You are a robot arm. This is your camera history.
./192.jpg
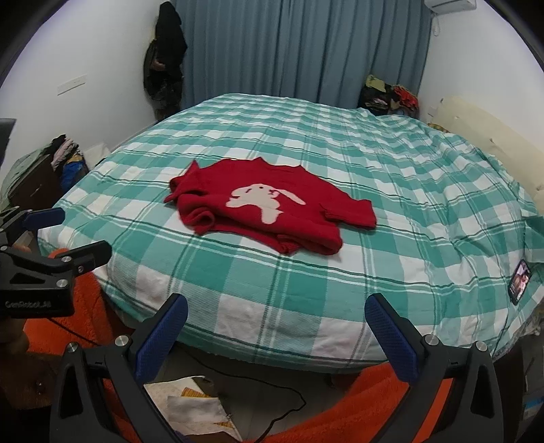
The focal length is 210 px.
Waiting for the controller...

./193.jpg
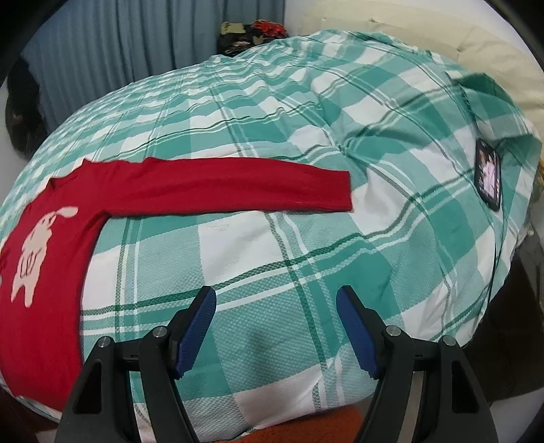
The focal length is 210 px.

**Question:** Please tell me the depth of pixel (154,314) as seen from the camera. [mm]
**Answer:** Around 152 mm.

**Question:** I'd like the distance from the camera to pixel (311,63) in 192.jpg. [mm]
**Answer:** Roughly 1710 mm.

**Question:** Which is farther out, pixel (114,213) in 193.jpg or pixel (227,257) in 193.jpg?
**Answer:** It would be pixel (114,213) in 193.jpg.

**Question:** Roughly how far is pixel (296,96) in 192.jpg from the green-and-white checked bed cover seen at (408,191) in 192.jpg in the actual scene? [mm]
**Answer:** Just about 2040 mm.

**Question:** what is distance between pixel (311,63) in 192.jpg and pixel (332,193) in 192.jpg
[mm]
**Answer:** Close to 2119 mm.

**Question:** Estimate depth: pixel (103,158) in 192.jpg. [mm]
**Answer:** Maybe 1297 mm.

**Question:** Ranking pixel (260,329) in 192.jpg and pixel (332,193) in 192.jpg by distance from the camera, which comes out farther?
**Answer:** Probably pixel (332,193) in 192.jpg.

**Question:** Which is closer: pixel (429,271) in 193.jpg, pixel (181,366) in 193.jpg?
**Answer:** It's pixel (181,366) in 193.jpg.

